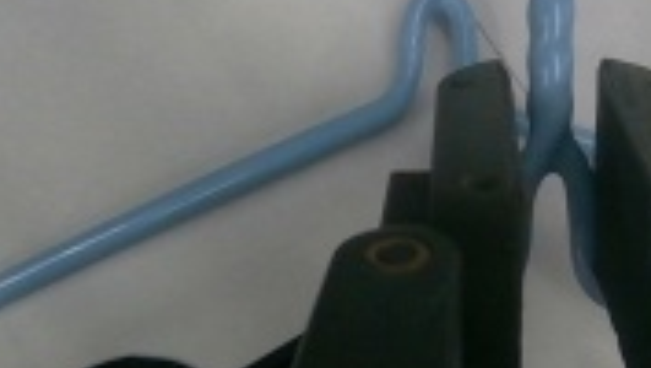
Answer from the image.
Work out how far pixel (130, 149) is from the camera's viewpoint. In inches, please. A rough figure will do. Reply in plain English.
Seen from the camera, pixel (130, 149) lies at a depth of 6 in.
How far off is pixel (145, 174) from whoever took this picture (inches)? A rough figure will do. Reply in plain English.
Pixel (145, 174) sits 6 in from the camera.
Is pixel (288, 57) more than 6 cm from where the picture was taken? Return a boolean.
true
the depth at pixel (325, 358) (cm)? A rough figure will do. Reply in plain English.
Pixel (325, 358) lies at roughly 6 cm from the camera.
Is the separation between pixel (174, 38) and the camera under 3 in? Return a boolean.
false
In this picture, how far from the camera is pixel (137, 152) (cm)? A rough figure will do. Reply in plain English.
Relative to the camera, pixel (137, 152) sits at a depth of 14 cm.
